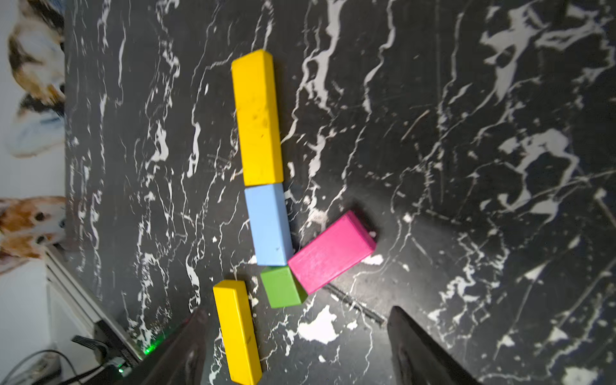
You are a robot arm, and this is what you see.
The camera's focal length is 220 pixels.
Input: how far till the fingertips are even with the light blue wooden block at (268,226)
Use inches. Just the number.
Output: 3.0
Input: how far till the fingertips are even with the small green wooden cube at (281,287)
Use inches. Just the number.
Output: 2.3
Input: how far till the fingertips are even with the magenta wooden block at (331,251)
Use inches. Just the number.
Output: 2.1
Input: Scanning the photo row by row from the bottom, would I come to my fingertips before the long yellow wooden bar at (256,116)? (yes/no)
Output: Yes
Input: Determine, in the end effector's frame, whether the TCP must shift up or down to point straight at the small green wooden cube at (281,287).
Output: down
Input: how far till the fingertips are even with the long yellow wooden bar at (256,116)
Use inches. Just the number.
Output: 4.1
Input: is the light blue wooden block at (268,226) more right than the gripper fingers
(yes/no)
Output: No
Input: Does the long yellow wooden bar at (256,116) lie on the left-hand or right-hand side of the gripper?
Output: left
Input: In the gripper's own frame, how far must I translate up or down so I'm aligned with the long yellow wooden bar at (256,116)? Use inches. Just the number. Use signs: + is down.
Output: -2.6
